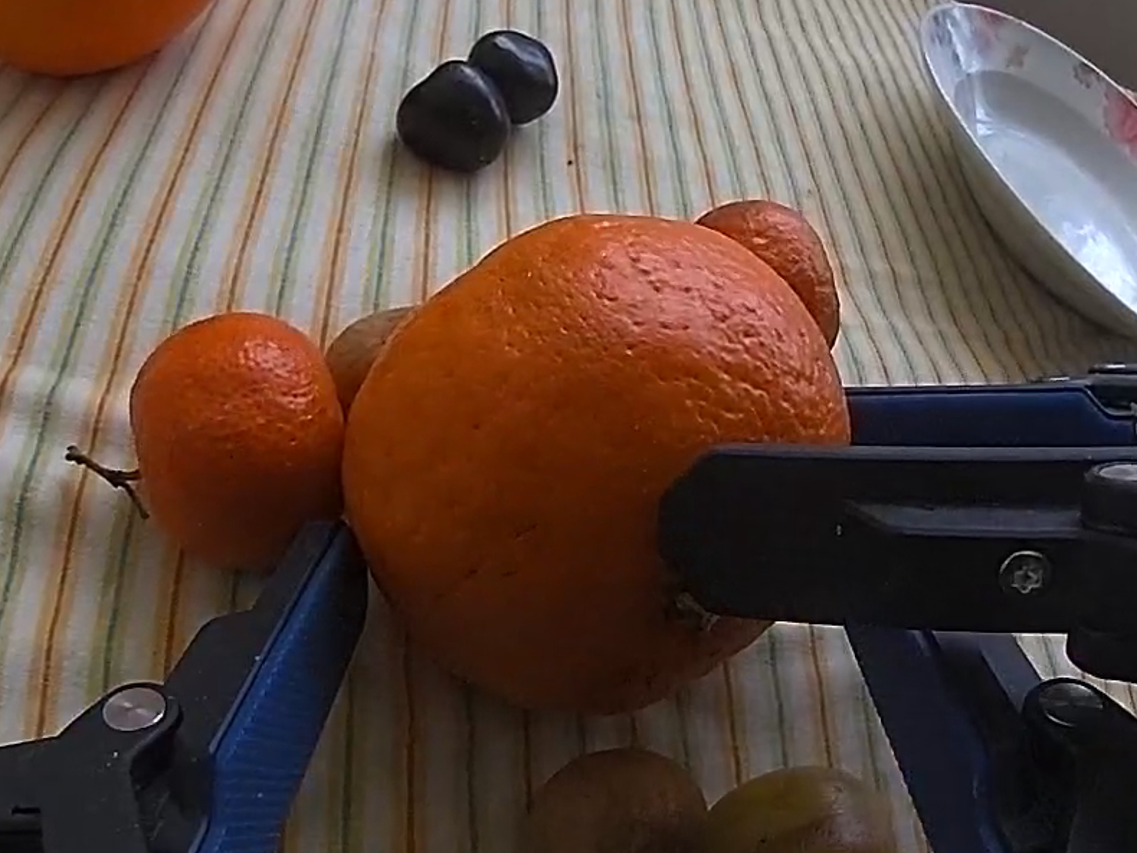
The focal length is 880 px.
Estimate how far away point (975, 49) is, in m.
0.318
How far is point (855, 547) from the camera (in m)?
0.079
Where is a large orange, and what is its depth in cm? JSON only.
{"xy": [524, 425], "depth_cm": 9.8}
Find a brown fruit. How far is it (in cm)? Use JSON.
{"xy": [612, 820], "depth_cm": 10.3}
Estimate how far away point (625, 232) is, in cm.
11.3
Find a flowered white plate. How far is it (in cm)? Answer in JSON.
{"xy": [1084, 184], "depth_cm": 32.4}
